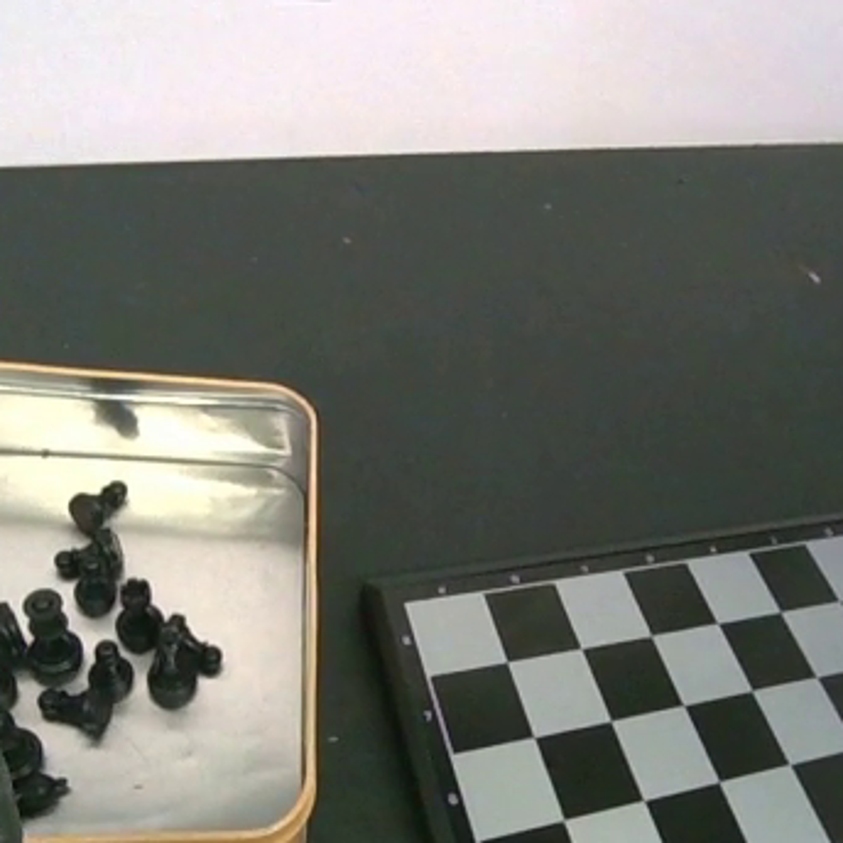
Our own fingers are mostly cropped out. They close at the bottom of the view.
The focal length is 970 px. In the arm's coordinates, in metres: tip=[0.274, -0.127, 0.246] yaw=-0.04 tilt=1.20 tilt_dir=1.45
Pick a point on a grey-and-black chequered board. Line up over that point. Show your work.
Grey-and-black chequered board: at (667, 738)
Spot straight below the gripper: below the picture
Gap right in the picture: about 0.124 m
Gap up in the picture: about 0.133 m
Picture right, in the arm's axes = (cos(yaw), sin(yaw)) = (cos(-0.04), sin(-0.04)) = (0.999, -0.040)
Picture up, in the arm's axes = (-sin(yaw), cos(yaw)) = (0.040, 0.999)
Move = gap right * picture right + gap up * picture up = 0.124 * (0.999, -0.040) + 0.133 * (0.040, 0.999) = (0.129, 0.128) m
Goal = tip + move = (0.274, -0.127) + (0.129, 0.128) = (0.403, 0.001) m
Distance to move = sqrt(0.129^2 + 0.128^2) = 0.182 m
Lined up to begin with (within 0.02 m)? 0.182 >= 0.02, so no
